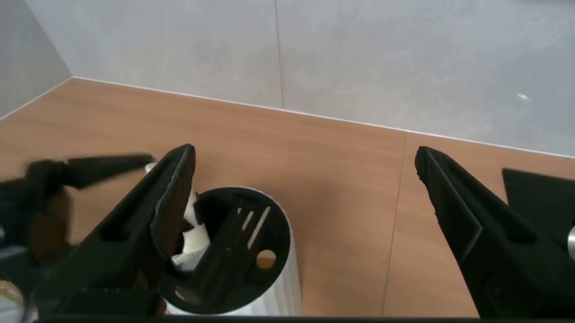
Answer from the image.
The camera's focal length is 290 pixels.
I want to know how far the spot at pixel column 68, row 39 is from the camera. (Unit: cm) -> The spot at pixel column 68, row 39 lies at roughly 88 cm from the camera.
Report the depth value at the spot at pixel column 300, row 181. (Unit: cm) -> Looking through the camera, the spot at pixel column 300, row 181 is about 65 cm away.
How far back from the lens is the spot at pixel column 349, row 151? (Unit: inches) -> In this image, the depth of the spot at pixel column 349, row 151 is roughly 27 in.
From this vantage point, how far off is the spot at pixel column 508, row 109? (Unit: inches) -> The spot at pixel column 508, row 109 is at a depth of 23 in.
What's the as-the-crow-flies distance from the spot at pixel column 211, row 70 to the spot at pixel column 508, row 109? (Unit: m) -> The vector from the spot at pixel column 211, row 70 to the spot at pixel column 508, row 109 has a length of 0.69 m.
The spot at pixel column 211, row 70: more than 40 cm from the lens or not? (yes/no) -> yes
